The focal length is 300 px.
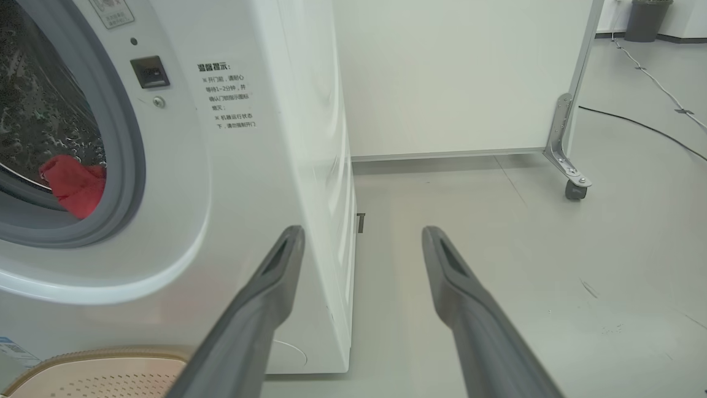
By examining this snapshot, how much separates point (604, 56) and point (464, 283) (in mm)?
2574

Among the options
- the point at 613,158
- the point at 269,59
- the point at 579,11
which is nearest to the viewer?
the point at 269,59

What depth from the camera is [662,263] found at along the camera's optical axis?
23.63 inches

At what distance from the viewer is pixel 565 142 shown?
2.869 ft

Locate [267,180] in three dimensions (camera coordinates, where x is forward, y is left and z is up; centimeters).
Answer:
(25.5, 7.3, 1.6)

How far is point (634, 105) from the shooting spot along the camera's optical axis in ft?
4.21

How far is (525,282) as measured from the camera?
23.63 inches

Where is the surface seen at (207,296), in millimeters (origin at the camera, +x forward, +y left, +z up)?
(341, 173, -113)

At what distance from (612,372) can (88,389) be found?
795 mm

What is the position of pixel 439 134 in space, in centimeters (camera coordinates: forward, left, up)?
(87.1, -23.5, 18.0)

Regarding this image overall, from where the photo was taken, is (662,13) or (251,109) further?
(662,13)

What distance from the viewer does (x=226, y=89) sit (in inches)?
8.47

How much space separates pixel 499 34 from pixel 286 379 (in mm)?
847

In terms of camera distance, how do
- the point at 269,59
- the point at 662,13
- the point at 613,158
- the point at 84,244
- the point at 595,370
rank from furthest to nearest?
the point at 662,13, the point at 613,158, the point at 595,370, the point at 84,244, the point at 269,59

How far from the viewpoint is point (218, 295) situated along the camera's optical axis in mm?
340

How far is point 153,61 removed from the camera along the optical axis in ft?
0.72

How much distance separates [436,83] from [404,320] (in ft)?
1.91

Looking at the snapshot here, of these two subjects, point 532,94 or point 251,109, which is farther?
point 532,94

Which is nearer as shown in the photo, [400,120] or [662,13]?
[400,120]

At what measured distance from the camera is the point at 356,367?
18.96 inches

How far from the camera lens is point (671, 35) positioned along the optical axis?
2.13 meters

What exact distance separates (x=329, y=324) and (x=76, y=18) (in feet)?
1.20

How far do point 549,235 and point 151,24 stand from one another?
2.626 feet
